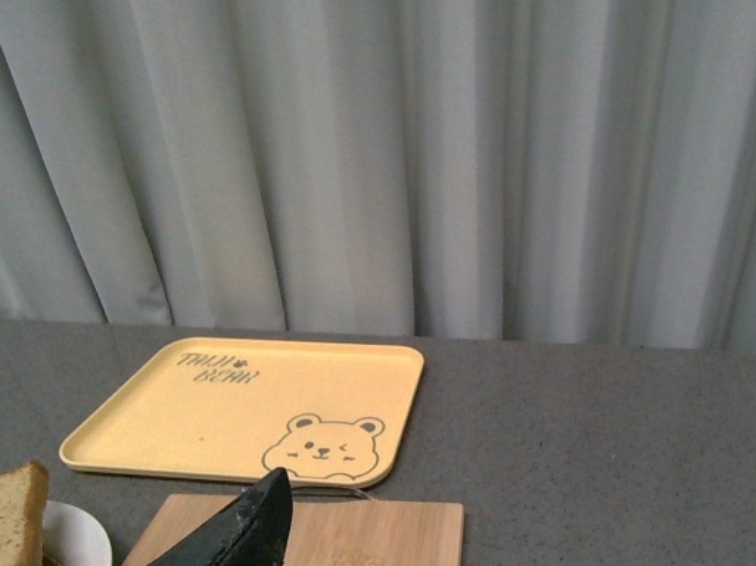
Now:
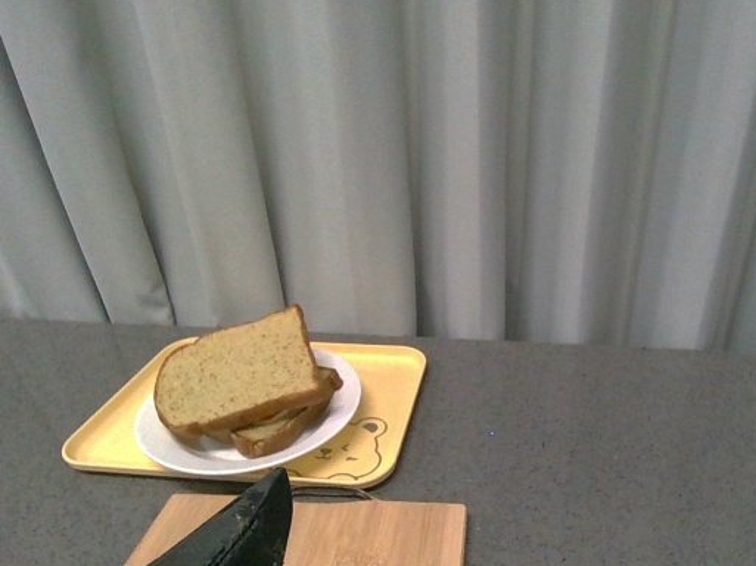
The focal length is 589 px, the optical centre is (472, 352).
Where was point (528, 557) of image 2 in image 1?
[525, 557]
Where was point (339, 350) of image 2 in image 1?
[337, 350]
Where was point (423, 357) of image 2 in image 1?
[421, 357]
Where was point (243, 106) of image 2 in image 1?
[241, 106]
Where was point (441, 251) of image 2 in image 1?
[439, 251]
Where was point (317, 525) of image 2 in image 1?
[315, 525]
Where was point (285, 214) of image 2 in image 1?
[282, 214]
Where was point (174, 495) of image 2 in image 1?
[172, 496]
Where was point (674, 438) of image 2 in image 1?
[671, 437]
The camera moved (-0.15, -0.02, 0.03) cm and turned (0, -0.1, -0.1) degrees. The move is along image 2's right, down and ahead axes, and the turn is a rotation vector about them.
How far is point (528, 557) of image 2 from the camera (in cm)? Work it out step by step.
Match in image 1: (525, 557)
Lens distortion: small
Corrected for the turn = (525, 557) rotated by (0, 0.1, 0.1) degrees = (526, 557)
Parallax in x = 526 - 528 = -2 px, too small to triangulate
Estimated depth ≈ 43.1 cm
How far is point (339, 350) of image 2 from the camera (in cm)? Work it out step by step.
Match in image 1: (337, 350)
Lens distortion: small
Corrected for the turn = (337, 350) rotated by (0, 0.1, 0.1) degrees = (338, 350)
Parallax in x = 338 - 339 = -1 px, too small to triangulate
Estimated depth ≈ 68.9 cm
